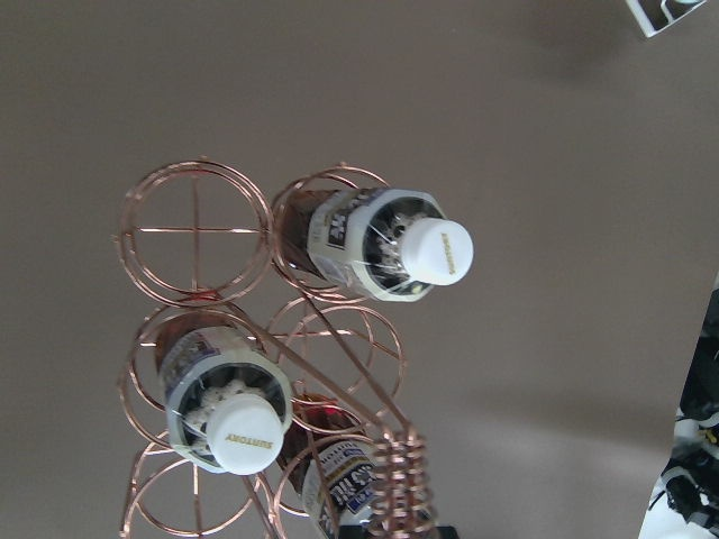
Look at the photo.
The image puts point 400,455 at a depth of twenty-six centimetres.
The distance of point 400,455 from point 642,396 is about forty-nine centimetres.
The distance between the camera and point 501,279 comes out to sixty-one centimetres.
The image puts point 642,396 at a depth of sixty-two centimetres.
